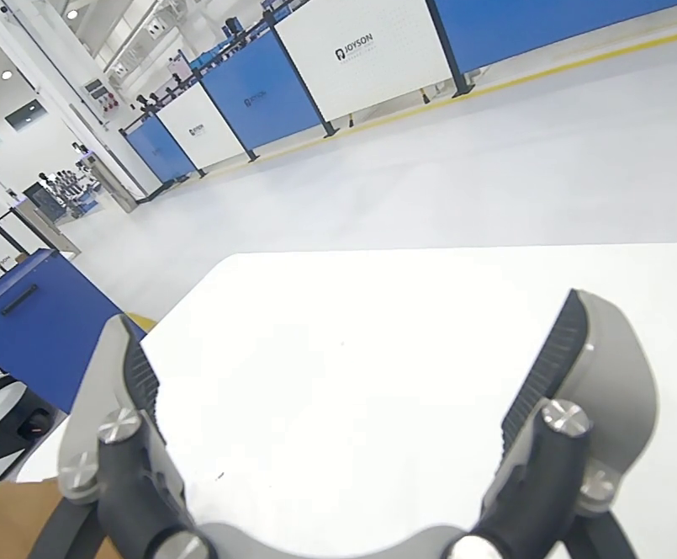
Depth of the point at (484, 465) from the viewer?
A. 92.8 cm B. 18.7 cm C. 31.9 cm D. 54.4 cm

C

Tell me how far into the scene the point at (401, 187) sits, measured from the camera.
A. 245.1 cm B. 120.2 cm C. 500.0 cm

A

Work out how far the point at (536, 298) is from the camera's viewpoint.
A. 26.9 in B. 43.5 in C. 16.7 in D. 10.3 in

C

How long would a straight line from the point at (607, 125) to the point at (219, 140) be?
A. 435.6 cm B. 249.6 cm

A

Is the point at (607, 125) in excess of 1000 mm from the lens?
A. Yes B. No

A

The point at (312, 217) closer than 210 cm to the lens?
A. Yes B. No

B

